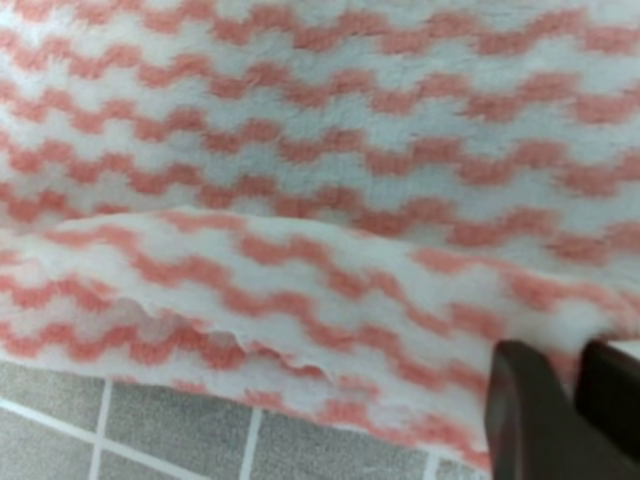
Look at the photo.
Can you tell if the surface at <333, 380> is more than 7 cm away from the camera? Yes.
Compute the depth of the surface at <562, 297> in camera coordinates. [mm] 127 mm.
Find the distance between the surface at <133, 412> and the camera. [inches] 7.2 in.
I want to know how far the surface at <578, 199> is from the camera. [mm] 140 mm.
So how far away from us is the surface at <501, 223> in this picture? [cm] 14.6 cm.
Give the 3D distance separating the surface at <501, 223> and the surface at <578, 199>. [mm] 17 mm.
